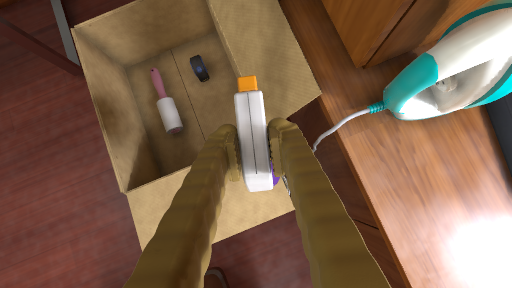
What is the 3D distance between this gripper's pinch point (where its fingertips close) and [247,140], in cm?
2.1

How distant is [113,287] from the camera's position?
1.190m

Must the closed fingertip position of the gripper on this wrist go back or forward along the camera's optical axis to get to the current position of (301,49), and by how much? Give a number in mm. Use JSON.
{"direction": "forward", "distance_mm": 236}

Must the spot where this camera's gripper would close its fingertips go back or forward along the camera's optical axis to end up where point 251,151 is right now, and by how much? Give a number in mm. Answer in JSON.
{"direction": "back", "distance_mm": 21}

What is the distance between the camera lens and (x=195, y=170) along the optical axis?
163mm

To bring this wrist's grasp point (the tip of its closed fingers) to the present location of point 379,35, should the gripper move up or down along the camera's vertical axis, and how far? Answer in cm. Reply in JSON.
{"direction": "up", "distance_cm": 14.5}

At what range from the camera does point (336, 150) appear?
2.281 feet

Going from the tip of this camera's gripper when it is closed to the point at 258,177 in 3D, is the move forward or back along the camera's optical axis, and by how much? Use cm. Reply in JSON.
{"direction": "back", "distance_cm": 2.0}

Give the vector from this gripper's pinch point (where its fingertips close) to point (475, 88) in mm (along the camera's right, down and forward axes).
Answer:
(265, -68, 84)

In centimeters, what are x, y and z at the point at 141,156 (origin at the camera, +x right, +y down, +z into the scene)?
(-31.8, 3.5, 73.7)

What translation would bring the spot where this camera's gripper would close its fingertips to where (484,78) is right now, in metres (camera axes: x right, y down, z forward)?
(0.253, -0.073, 0.059)

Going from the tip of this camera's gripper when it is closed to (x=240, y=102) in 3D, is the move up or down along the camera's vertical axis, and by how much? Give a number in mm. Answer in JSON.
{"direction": "up", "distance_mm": 35}

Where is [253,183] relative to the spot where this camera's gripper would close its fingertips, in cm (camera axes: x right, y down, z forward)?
(-0.1, 3.2, -1.5)

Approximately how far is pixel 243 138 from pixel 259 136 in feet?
0.043

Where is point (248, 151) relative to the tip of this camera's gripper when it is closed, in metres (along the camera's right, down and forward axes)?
(-0.005, 0.005, -0.021)

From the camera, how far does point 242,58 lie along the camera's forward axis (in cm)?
58.9

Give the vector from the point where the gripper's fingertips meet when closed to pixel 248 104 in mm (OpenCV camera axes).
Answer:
(-5, -33, -19)

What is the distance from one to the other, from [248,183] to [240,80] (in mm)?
86

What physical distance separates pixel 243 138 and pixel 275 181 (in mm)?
141

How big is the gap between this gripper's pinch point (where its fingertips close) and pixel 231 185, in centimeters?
34.7
